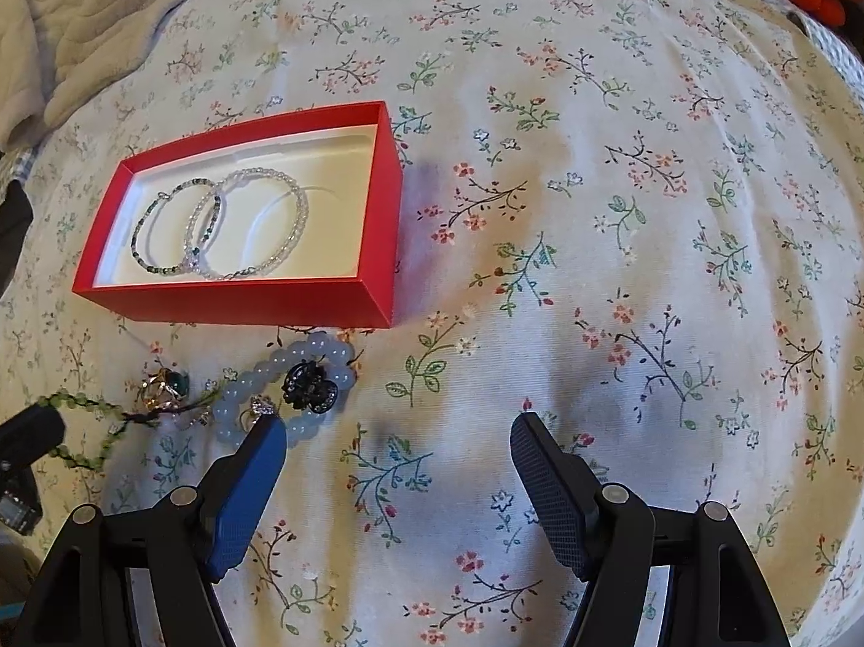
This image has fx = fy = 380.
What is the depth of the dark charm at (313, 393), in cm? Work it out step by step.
Physical span ≈ 2.7 cm
Opposite edges: (289, 369), (329, 409)
Span in pixels = √((329 − 289)² + (409 − 369)²) = 57 px
Distance from the camera = focal length × physical span ÷ span in pixels = 380 × 2.7 ÷ 57 = 18.0 cm
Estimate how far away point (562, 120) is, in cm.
19.2
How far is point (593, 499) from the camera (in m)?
0.070
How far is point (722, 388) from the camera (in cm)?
13.3
